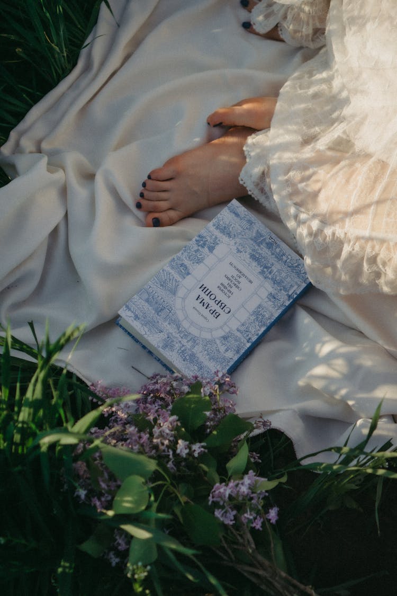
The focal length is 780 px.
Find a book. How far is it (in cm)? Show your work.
Position in the image: (216, 295)
Opposite edges: (149, 351), (282, 242)
Apparent span = √((282 - 149)² + (351 - 242)²) = 172 px
Actual span ≈ 23.3 cm
Depth = focal length × actual span / apparent span = 780 × 23.3 / 172 = 105.7 cm
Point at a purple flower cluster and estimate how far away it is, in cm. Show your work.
Position in the image: (167, 448)
Opposite edges: (91, 432), (261, 478)
Apparent span = √((261 - 91)² + (478 - 432)²) = 176 px
Actual span ≈ 19.5 cm
Depth = focal length × actual span / apparent span = 780 × 19.5 / 176 = 86.4 cm
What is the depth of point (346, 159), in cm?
97.1
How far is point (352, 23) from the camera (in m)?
0.97
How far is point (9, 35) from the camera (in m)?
1.11
